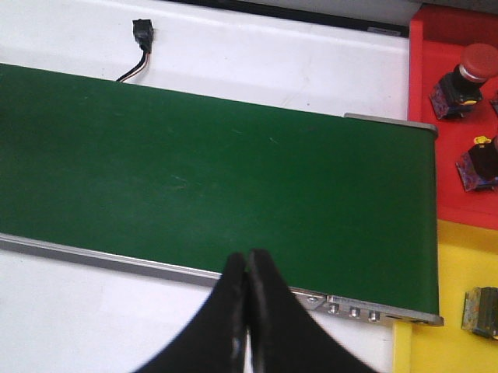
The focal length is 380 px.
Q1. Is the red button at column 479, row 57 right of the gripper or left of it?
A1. right

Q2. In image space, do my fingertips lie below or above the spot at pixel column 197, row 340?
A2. Above.

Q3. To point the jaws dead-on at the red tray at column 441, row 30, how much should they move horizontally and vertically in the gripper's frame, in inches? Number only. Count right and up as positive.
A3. 8.4, 2.9

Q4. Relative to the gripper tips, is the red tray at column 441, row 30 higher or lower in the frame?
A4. Higher.

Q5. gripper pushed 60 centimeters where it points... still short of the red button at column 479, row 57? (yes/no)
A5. No.

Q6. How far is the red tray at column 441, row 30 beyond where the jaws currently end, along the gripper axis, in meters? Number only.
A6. 0.367

